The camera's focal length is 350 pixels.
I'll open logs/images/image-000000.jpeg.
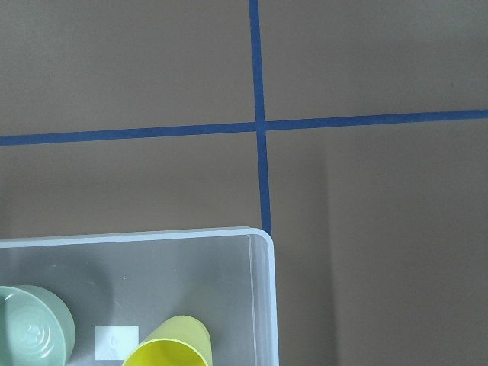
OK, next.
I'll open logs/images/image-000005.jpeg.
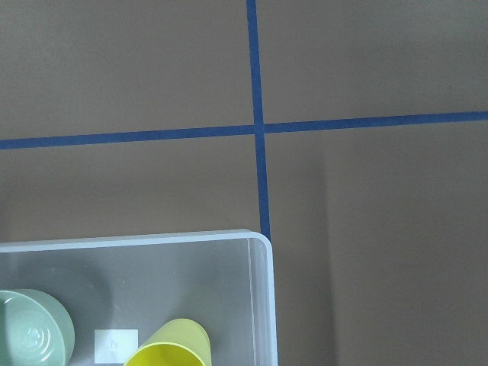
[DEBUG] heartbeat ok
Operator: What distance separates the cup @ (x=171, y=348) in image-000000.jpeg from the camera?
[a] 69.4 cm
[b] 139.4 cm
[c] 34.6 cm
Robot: [c] 34.6 cm
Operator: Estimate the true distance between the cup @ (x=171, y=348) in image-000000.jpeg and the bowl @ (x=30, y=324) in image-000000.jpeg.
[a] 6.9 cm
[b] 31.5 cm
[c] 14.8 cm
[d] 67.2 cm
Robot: [c] 14.8 cm
